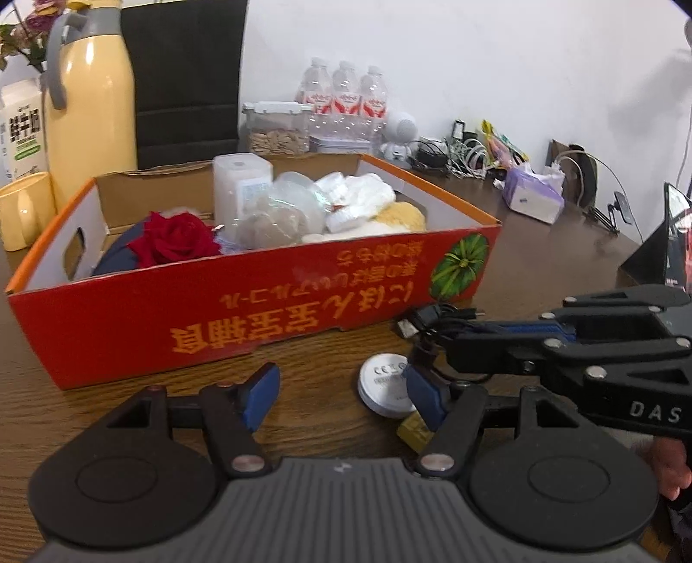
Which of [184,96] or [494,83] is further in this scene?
[494,83]

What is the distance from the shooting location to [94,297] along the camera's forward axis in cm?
11.7

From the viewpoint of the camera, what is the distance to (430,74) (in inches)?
26.03

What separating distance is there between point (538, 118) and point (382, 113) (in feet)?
2.21

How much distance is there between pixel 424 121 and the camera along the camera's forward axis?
2.419ft

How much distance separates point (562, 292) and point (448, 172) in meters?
0.50

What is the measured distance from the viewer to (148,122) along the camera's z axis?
41.2 cm

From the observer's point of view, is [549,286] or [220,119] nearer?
[549,286]

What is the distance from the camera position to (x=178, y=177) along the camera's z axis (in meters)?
0.30

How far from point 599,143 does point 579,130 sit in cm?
25.5

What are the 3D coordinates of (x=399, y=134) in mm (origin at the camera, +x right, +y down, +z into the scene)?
(124, -349, 664)

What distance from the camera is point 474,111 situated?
768 millimetres

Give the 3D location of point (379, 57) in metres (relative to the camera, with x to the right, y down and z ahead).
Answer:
(0.079, -0.526, 0.597)

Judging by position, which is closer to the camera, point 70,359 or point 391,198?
point 70,359

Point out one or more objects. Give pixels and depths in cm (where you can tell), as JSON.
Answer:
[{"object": "white round charger", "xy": [383, 383], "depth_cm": 17.0}, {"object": "small yellow block", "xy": [412, 428], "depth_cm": 14.6}, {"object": "seed container", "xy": [277, 134], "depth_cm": 50.1}, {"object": "yellow mug", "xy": [24, 208]}, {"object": "black cable", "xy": [437, 320]}, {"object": "tissue pack", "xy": [534, 201], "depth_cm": 52.0}]

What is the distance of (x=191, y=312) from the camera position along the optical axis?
149 mm

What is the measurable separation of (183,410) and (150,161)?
0.52 metres

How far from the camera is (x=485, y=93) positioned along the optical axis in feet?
2.44
